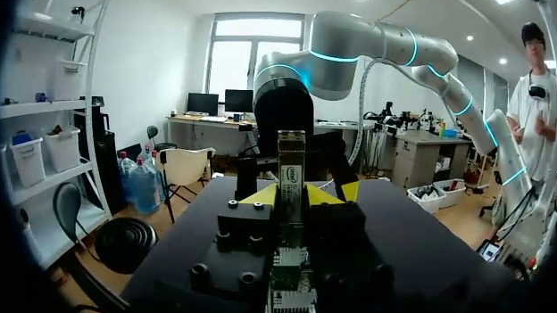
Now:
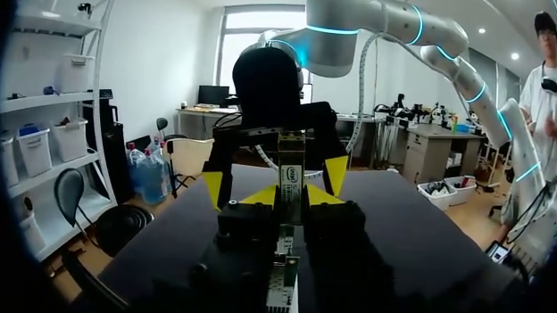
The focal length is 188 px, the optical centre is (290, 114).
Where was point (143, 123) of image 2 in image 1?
[133, 131]
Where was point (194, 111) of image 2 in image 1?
[184, 119]
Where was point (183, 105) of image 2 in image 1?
[173, 113]
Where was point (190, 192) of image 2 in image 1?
[194, 206]
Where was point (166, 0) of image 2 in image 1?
[157, 6]
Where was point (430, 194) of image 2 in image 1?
[420, 198]
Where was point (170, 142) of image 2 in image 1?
[163, 152]
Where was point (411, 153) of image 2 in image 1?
[400, 159]
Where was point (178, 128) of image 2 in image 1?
[168, 136]
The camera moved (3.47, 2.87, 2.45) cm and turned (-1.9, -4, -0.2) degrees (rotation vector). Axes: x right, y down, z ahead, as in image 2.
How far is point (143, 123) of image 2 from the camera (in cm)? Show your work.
In image 1: (133, 131)
Lens distortion: too large to triangulate
Depth by eye: about 180.2 cm
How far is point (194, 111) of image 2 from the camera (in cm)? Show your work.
In image 1: (184, 119)
Lens distortion: too large to triangulate
Depth by eye: about 237.5 cm
